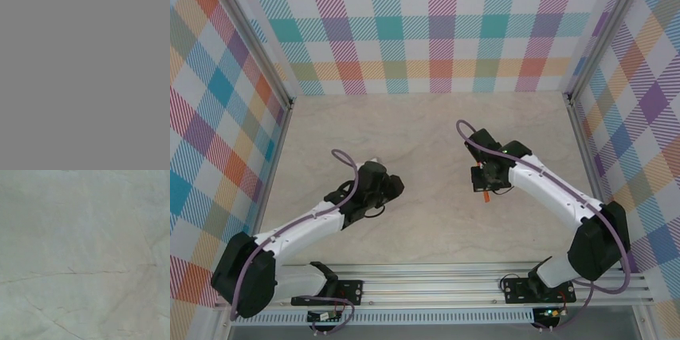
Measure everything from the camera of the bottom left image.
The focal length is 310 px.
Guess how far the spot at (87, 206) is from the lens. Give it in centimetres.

Somewhere near 25.0 cm.

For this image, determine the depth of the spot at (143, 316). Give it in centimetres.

Looks like 27.9 cm.

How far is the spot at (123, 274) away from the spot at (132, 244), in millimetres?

About 30 mm, straight-line.

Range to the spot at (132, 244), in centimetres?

About 27.9 cm from the camera.

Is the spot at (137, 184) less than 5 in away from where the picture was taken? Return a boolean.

false

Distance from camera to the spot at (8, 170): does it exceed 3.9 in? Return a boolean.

true

